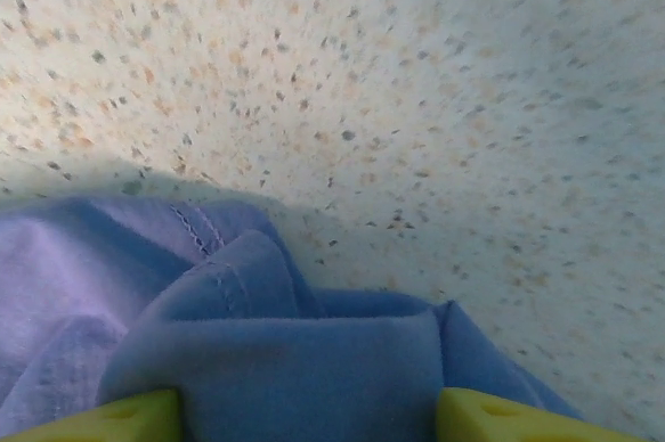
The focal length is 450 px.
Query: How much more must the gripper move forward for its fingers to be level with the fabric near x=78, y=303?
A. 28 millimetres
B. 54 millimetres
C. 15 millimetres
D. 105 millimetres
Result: A.
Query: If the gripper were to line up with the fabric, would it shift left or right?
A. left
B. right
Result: A.
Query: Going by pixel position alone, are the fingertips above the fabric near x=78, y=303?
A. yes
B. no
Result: B.
